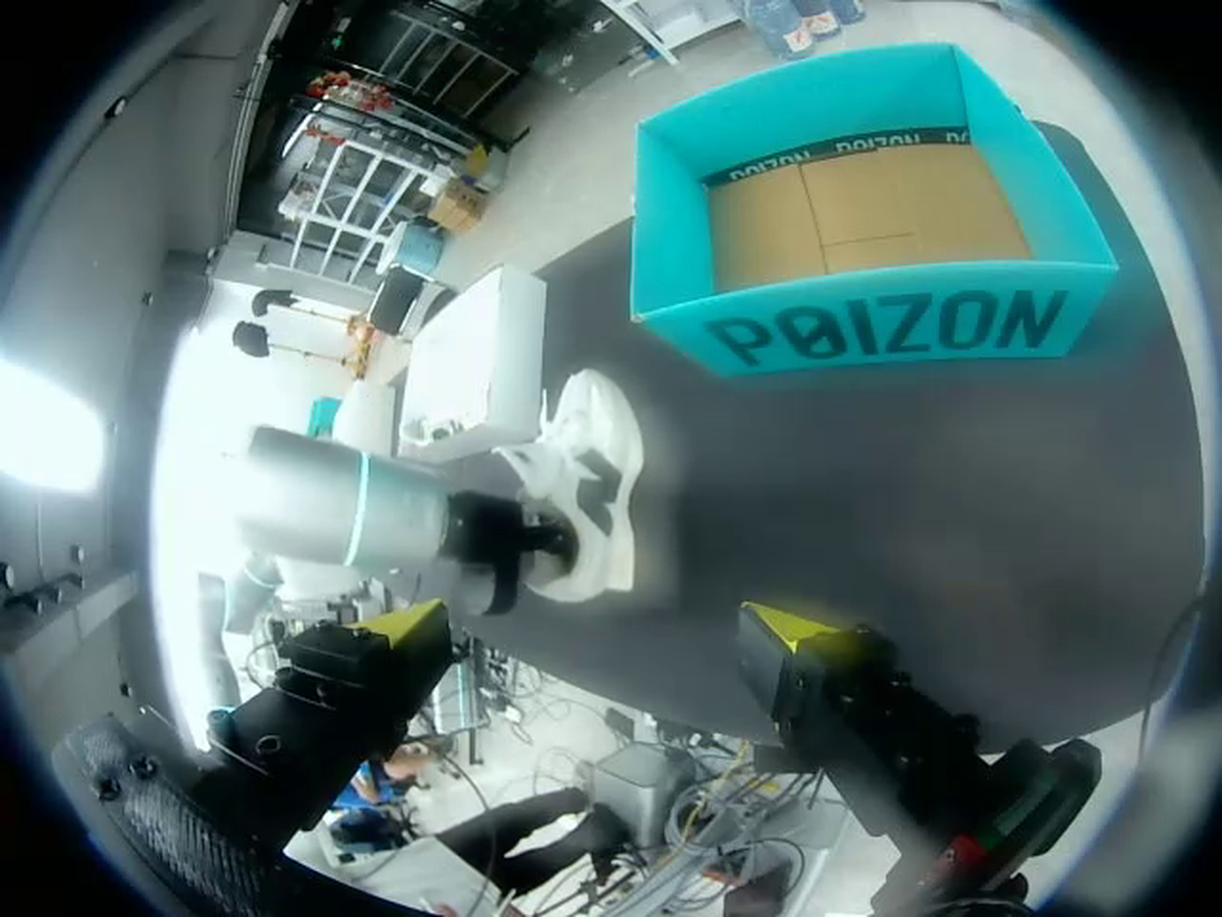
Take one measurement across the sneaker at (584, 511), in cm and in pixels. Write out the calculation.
Physical size ≈ 23.7 cm
Edge pixels: (558, 402), (604, 589)
Size in pixels = √((604 - 558)² + (589 - 402)²) = 193 px
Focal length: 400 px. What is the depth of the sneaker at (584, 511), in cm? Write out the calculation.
Distance from the camera = focal length · physical size / size in pixels = 400 · 23.7 / 193 = 49.1 cm
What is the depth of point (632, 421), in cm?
49.2
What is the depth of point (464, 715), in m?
1.815
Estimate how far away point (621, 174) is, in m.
1.723
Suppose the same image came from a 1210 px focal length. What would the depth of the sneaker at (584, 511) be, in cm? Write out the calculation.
Distance from the camera = focal length · physical size / size in pixels = 1210 · 23.7 / 193 = 148.6 cm
